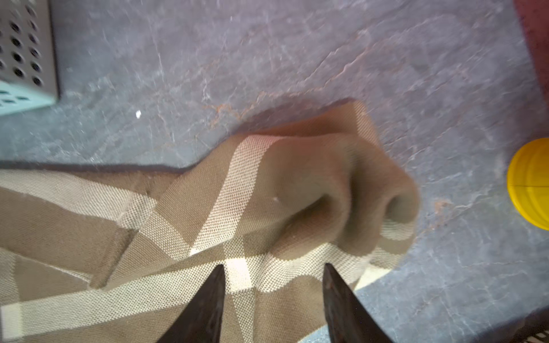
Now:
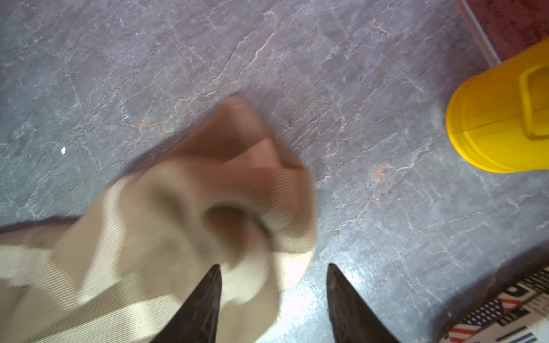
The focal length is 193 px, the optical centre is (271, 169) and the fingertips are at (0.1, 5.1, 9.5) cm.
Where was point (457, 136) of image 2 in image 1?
[518, 189]
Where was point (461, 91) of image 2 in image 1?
[528, 149]
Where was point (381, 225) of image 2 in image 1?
[432, 253]
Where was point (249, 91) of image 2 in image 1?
[332, 101]
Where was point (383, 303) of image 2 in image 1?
[422, 324]
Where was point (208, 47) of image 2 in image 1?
[300, 50]
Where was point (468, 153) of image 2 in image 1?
[524, 207]
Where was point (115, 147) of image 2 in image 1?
[191, 123]
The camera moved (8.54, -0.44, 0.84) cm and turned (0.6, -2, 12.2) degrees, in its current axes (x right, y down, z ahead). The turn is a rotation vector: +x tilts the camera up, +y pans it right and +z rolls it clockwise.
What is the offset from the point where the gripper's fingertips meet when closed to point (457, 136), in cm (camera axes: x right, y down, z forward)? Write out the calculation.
Match in image 1: (518, 189)
Lens distortion: small
Without the rotation = (518, 189) rotated by (-0.6, 2, -12.2) degrees = (535, 136)
Parallax in x = 535 - 457 = 78 px
Pixels from centre = 535 - 271 = 264 px
Depth = (focal length * move right - pixels from centre * move ahead) / parallax = (193 * 8.54 - 264 * 0.84) / 78 = (1648.22 - 221.76) / 78 = 1426.46 / 78 = 18.3 cm
Right of the camera ≈ 17.8 cm
Down from the camera ≈ -2.9 cm
Offset = (right, down, depth) - fingertips = (17.8, -2.9, 18.3) - (0.1, 5.1, 9.5) = (17.7, -8.0, 8.8) cm
Between the fingers? no
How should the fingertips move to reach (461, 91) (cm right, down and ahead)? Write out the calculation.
Match in image 1: (528, 149)
Lens distortion: small
Without the rotation = (528, 149) rotated by (-0.6, 2, -12.2) degrees = (536, 93)
Parallax in x = 536 - 461 = 75 px
Pixels from centre = 536 - 271 = 265 px
Depth = (focal length * move right - pixels from centre * move ahead) / parallax = (193 * 8.54 - 265 * 0.84) / 75 = (1648.22 - 222.6) / 75 = 1425.62 / 75 = 19.0 cm
Right of the camera ≈ 18.8 cm
Down from the camera ≈ -7.2 cm
Offset = (right, down, depth) - fingertips = (18.8, -7.2, 19.0) - (0.1, 5.1, 9.5) = (18.7, -12.3, 9.5) cm
Between the fingers? no
